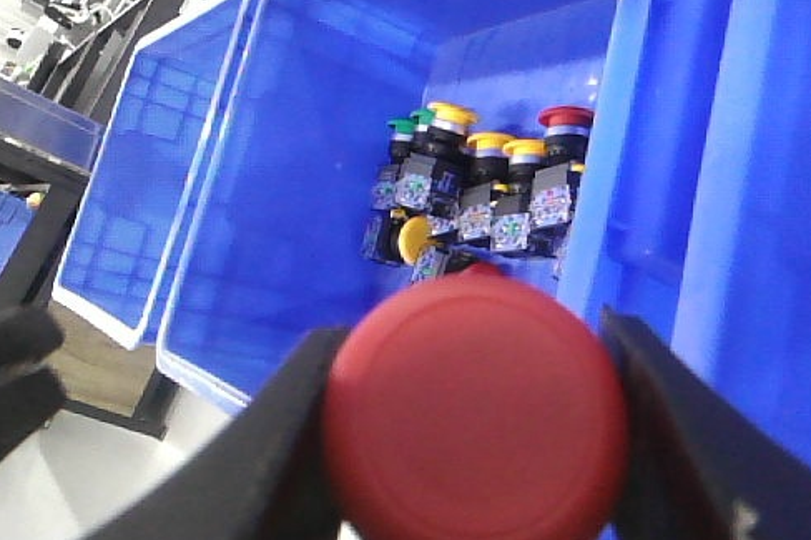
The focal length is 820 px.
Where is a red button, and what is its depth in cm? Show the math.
Location: (476, 409)
Opposite edges: (324, 424), (625, 424)
Apparent span = 625 − 324 = 301 px
Real span ≈ 3.5 cm
Depth = focal length × real span / apparent span = 820 × 3.5 / 301 = 9.5 cm
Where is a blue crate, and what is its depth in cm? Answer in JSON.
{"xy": [128, 231], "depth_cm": 102.1}
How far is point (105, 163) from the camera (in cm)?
100.9
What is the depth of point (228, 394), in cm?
46.5
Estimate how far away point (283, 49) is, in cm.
64.7
